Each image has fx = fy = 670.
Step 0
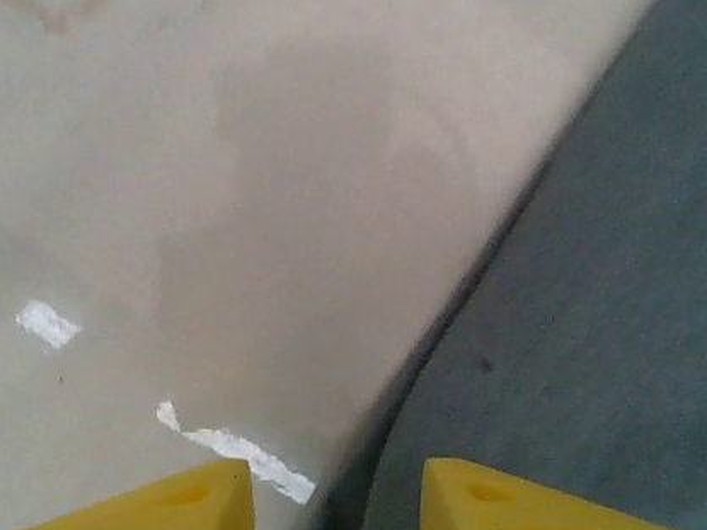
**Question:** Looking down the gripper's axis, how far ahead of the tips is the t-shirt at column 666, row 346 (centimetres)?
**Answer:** Approx. 3.2 centimeters

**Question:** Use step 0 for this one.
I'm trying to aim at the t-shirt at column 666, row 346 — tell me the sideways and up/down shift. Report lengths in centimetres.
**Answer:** 6.0 centimeters right, 0.3 centimeters up

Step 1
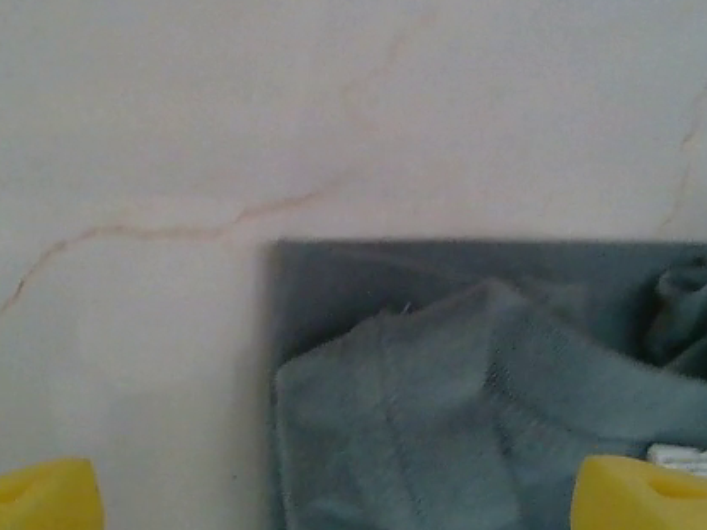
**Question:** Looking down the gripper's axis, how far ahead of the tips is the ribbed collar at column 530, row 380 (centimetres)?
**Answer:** Approx. 6.0 centimeters

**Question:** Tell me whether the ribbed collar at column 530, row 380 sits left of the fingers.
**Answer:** No

